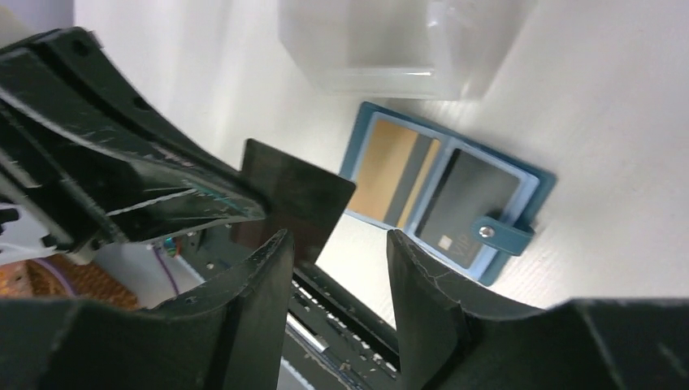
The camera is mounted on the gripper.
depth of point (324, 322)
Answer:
Approximately 0.406 m
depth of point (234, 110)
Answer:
Approximately 0.407 m
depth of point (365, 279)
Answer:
Approximately 0.361 m
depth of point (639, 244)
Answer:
Approximately 0.231 m
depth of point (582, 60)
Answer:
Approximately 0.224 m
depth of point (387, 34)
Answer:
Approximately 0.288 m
